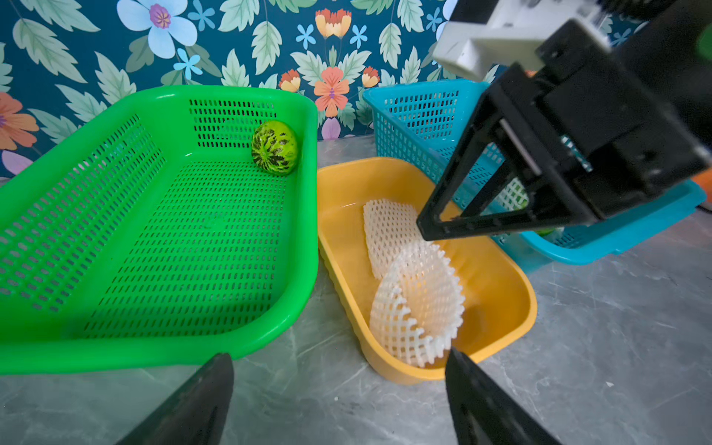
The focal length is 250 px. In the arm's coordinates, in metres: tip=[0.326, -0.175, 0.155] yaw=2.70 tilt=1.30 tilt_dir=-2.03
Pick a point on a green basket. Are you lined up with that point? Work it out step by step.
Green basket: at (159, 258)
Spot straight below the gripper: (332, 440)
Error right in the image ~ -0.204 m
Error up in the image ~ 0.149 m
Image right, in the arm's axes = (cos(yaw), sin(yaw)) = (cos(2.70), sin(2.70)) = (-0.904, 0.427)
Image up, in the arm's axes = (-sin(yaw), cos(yaw)) = (-0.427, -0.904)
Move = error right * image right + error up * image up = -0.204 * (-0.904, 0.427) + 0.149 * (-0.427, -0.904) = (0.121, -0.222) m
Target = tip + move = (0.326, -0.175) + (0.121, -0.222) = (0.447, -0.397) m
Distance to move = sqrt(0.121**2 + (-0.222)**2) = 0.253 m
Lined up (within 0.02 m)? 0.253 >= 0.02, so no
